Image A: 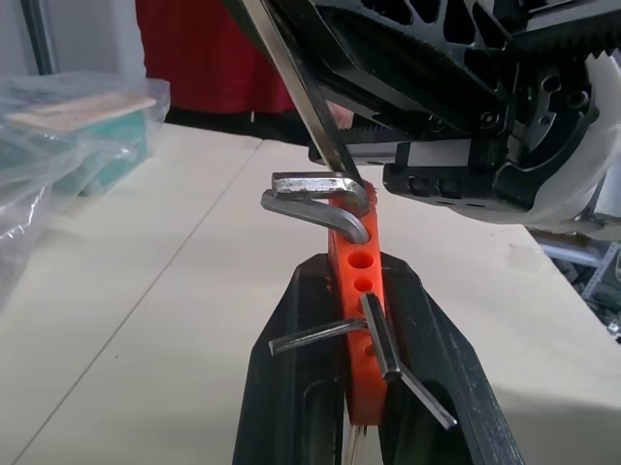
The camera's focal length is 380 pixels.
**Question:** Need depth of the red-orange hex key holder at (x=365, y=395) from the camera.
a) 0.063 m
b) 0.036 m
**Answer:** a

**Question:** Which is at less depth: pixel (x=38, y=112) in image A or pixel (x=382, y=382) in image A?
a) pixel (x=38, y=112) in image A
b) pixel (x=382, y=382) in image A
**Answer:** b

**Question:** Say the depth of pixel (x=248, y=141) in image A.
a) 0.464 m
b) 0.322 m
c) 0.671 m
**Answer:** c

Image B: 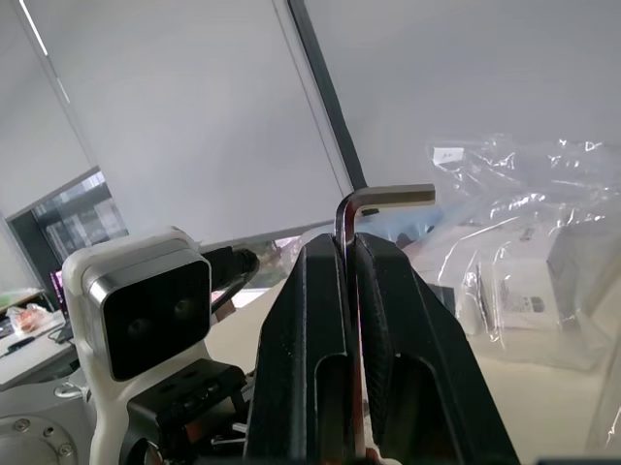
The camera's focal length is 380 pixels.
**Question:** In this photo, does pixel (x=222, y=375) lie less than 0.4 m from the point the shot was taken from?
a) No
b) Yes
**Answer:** b

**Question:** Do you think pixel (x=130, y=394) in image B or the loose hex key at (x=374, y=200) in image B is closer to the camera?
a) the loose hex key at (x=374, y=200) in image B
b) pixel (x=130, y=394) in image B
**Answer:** a

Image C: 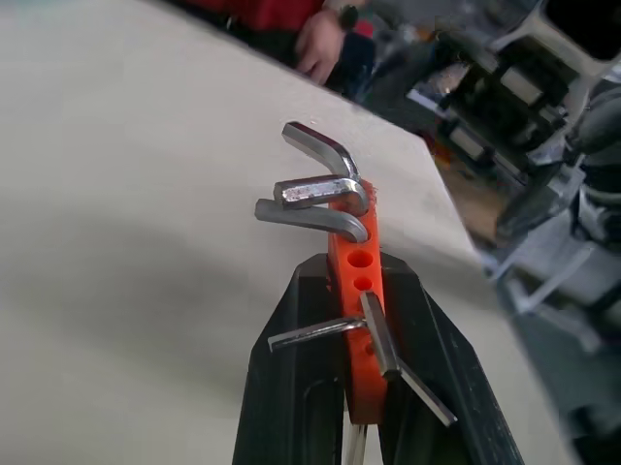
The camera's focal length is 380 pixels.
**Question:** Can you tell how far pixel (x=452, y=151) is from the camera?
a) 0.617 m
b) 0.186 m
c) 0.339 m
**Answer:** b

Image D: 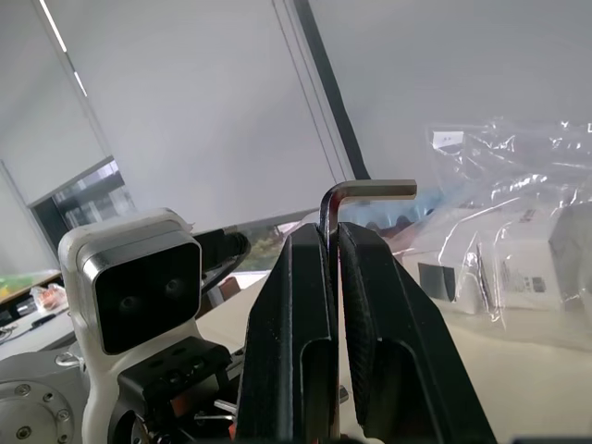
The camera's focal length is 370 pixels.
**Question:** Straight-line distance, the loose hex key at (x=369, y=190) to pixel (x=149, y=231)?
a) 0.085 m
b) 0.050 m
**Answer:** a

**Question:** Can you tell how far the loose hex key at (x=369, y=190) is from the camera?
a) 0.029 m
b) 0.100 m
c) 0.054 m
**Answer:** b

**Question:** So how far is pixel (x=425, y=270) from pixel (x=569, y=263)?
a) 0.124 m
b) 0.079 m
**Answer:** a

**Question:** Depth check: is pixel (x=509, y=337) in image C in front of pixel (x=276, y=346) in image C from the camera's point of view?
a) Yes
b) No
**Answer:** b

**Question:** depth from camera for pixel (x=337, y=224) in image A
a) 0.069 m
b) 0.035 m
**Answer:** a

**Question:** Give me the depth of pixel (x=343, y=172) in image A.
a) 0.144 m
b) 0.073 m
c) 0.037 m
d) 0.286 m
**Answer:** b

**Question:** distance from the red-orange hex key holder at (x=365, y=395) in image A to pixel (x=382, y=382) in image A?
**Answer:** 0.004 m.

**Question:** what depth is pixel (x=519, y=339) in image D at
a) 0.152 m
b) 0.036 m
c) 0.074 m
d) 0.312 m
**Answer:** d

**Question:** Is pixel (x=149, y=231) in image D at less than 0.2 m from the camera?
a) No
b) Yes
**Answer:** b

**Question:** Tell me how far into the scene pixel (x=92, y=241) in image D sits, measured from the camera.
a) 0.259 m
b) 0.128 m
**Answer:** b

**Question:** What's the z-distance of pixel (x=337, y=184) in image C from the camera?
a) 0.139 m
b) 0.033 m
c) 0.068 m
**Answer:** c

